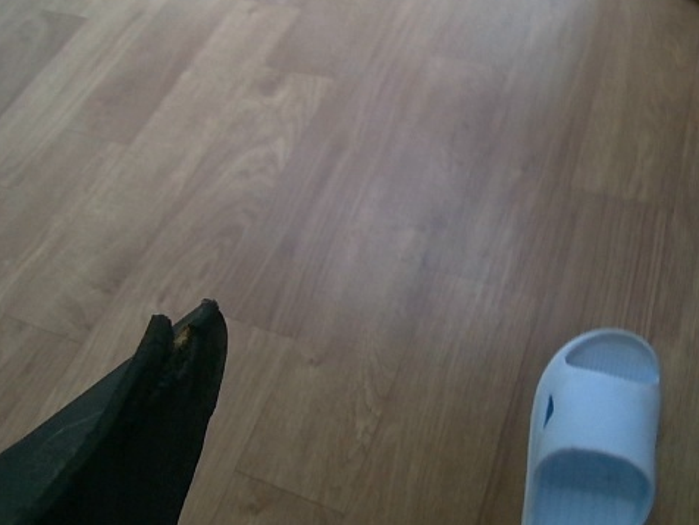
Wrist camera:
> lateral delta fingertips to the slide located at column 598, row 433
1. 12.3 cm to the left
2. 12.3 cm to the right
2.
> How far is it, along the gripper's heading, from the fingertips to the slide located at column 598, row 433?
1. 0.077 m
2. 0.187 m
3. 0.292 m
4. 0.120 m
2.
